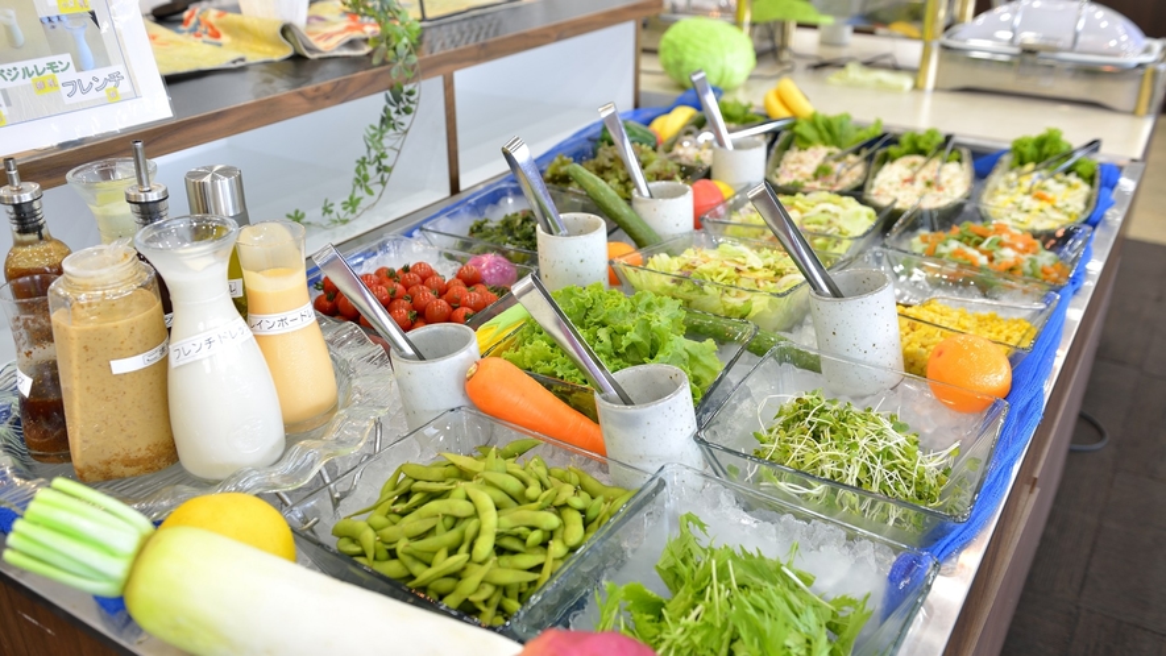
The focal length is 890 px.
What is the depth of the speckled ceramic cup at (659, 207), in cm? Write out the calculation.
Edge pixels: (631, 206), (694, 206)
Real size: about 11.9 cm
Apparent size = 694 - 631 = 63 px
Depth = focal length * real size / apparent size = 890 * 11.9 / 63 = 168.1 cm
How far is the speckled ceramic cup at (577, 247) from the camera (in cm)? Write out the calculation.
Edge pixels: (572, 212), (572, 285)
Real size: about 11.9 cm
Apparent size = 285 - 212 = 73 px
Depth = focal length * real size / apparent size = 890 * 11.9 / 73 = 145.1 cm
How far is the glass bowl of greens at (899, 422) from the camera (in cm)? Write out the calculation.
Edge pixels: (719, 404), (980, 491)
Real size: about 33.0 cm
Apparent size = sqrt((980 - 719)^2 + (491 - 404)^2) = 275 px
Depth = focal length * real size / apparent size = 890 * 33.0 / 275 = 106.8 cm
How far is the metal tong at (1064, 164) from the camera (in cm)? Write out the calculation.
Edge pixels: (1030, 180), (1100, 139)
Real size: about 18.6 cm
Apparent size = sqrt((1100 - 1030)^2 + (180 - 139)^2) = 81 px
Depth = focal length * real size / apparent size = 890 * 18.6 / 81 = 204.4 cm
